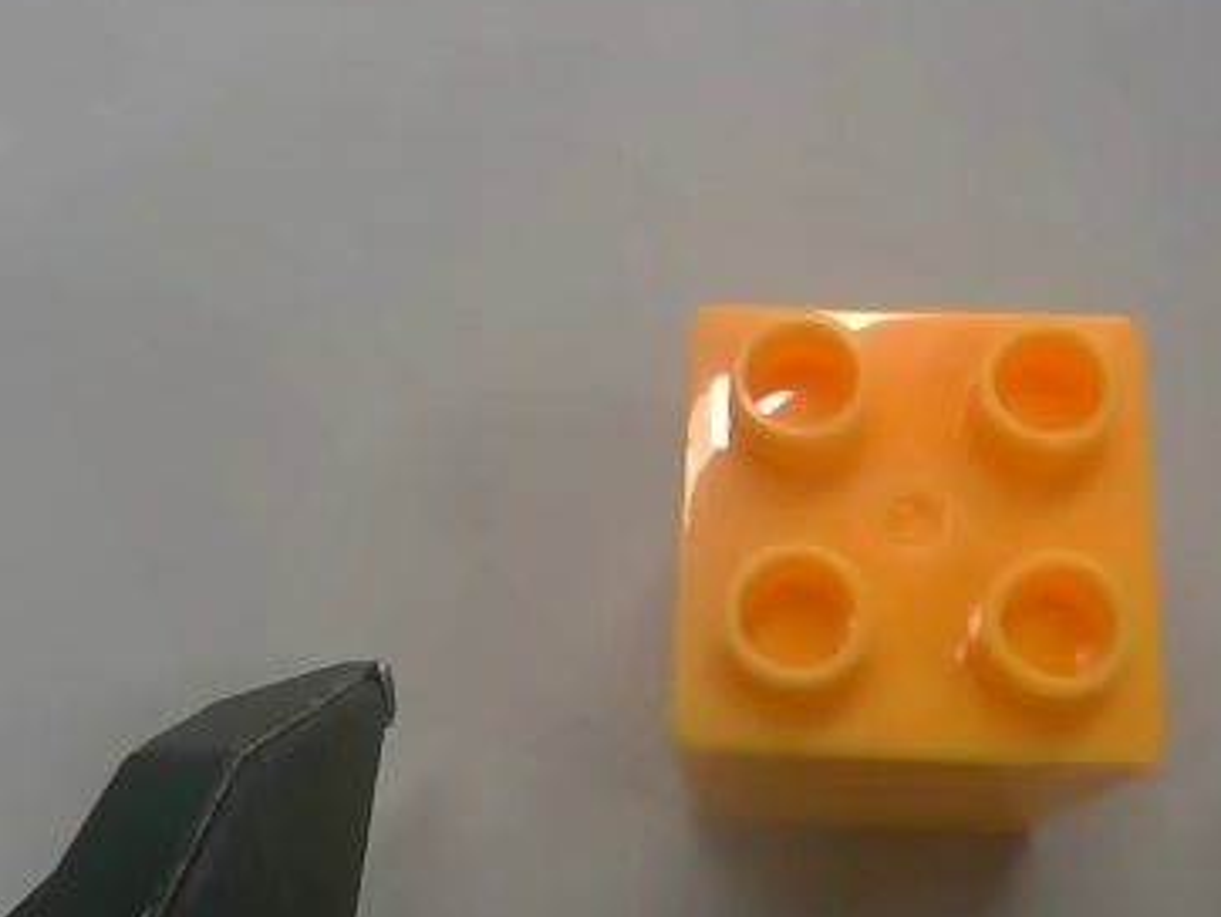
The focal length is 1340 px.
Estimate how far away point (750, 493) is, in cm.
9.6
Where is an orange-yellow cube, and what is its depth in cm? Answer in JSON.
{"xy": [919, 568], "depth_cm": 9.4}
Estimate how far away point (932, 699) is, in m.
0.09
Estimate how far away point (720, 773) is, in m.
0.10
